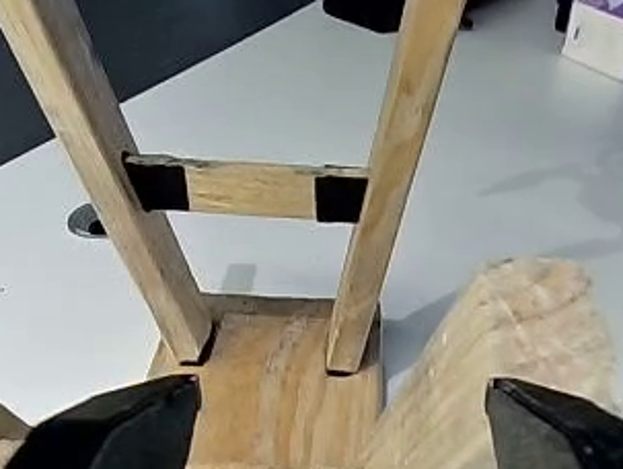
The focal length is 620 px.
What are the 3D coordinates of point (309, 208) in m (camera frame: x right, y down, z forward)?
(-0.001, -0.010, 0.280)

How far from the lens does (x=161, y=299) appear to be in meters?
0.324

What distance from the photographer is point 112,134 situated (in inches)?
10.25

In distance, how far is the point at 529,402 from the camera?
81 mm

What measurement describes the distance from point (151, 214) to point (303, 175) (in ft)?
0.250

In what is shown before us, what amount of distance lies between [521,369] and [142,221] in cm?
21.4

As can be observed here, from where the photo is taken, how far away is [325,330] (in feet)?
1.259

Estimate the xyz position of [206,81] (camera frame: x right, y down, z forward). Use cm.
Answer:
(-11.3, -16.3, 75.2)

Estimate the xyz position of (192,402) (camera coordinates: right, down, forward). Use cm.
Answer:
(-2.0, 2.7, 10.1)

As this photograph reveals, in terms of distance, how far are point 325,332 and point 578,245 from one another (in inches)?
9.07

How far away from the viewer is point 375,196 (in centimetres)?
26.6

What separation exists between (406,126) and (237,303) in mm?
204

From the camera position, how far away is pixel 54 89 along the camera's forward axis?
22.9 cm

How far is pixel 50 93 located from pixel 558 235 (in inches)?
15.29

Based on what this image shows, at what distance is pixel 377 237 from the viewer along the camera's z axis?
28.2 cm

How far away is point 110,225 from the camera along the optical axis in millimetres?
287

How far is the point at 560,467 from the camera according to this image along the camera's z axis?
0.066m
